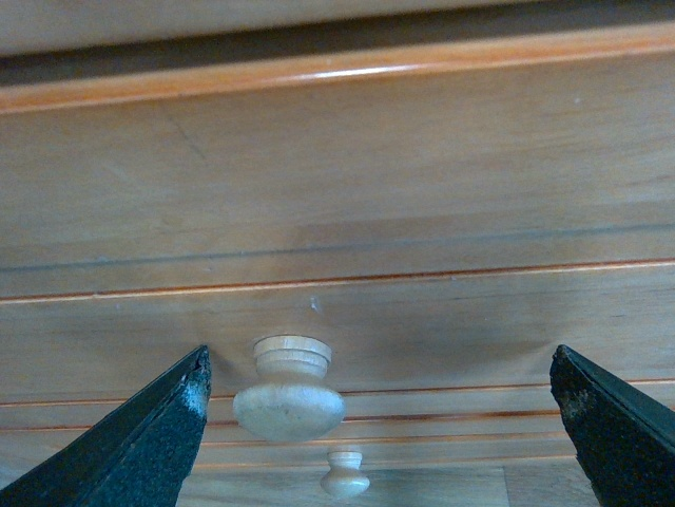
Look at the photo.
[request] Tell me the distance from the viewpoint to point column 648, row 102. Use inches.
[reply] About 2.0 in.
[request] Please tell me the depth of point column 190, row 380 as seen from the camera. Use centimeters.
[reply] About 8.4 cm from the camera.
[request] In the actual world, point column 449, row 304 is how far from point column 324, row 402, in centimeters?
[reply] Approximately 3.4 cm.
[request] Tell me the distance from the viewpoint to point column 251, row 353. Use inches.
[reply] Approximately 4.0 in.
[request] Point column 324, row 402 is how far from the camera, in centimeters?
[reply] 9.1 cm.
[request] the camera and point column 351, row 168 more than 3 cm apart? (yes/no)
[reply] yes
